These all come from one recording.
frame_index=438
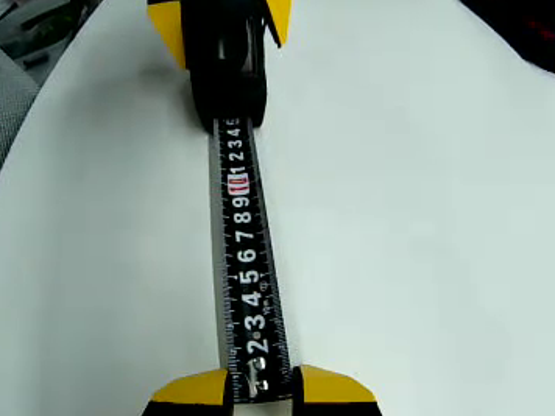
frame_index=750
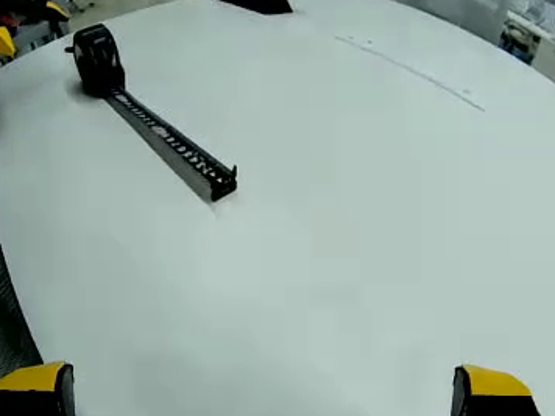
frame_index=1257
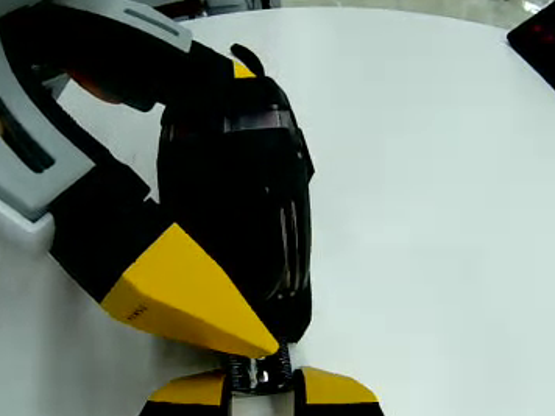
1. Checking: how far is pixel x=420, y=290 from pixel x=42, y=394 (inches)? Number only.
8
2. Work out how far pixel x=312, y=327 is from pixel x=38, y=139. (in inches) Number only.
5
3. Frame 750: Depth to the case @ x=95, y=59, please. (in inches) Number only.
13
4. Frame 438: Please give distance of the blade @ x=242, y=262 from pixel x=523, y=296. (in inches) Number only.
6
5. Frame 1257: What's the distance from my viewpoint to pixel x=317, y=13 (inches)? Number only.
15
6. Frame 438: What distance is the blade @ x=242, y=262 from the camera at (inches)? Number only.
6
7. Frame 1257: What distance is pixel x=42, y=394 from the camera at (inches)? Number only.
5
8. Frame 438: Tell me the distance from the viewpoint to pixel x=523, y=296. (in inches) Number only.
6
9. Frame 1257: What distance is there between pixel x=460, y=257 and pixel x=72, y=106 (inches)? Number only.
14
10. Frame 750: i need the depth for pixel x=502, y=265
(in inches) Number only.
9
